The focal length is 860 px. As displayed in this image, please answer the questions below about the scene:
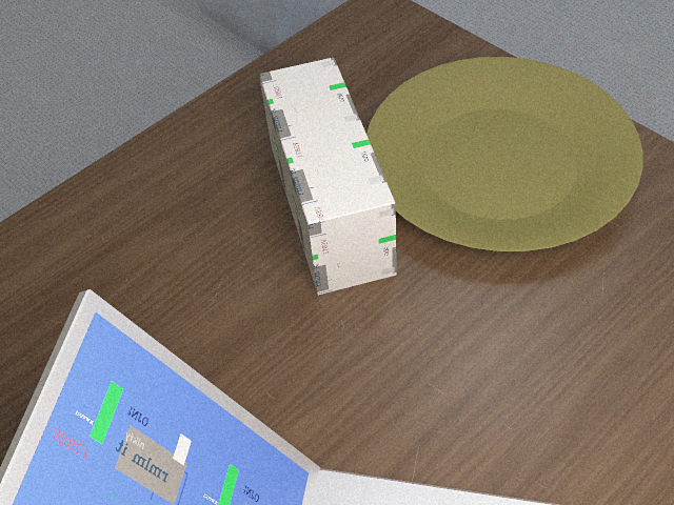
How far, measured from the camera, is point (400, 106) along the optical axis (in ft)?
2.525

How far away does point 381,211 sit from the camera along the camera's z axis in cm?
61.2

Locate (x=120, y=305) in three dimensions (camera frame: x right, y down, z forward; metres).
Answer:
(-0.170, 0.042, 0.675)

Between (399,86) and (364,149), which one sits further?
(399,86)

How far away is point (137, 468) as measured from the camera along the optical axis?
0.442 m

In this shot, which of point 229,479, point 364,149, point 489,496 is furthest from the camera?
point 364,149

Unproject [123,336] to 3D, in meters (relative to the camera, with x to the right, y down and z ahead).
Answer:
(-0.113, 0.044, 0.455)

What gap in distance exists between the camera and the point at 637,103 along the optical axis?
1650 mm

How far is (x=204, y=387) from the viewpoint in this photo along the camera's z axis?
1.630 ft

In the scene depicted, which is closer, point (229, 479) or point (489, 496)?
point (229, 479)

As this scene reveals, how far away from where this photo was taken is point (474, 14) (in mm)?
1854

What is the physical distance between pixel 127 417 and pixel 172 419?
1.23 inches

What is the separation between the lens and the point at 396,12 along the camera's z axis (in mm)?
886

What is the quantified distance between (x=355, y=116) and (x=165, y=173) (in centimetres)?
19.6

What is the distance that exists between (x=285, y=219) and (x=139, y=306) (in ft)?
0.461

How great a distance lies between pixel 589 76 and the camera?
170.7cm

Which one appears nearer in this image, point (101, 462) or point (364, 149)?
point (101, 462)

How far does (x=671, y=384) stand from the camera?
60.2 centimetres

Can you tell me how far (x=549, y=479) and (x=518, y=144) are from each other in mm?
308

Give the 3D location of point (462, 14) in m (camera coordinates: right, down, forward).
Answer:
(0.272, -0.516, 1.856)

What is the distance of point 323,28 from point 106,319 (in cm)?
51.4

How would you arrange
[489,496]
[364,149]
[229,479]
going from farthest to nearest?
[364,149], [489,496], [229,479]

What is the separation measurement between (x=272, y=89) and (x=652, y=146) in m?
0.333
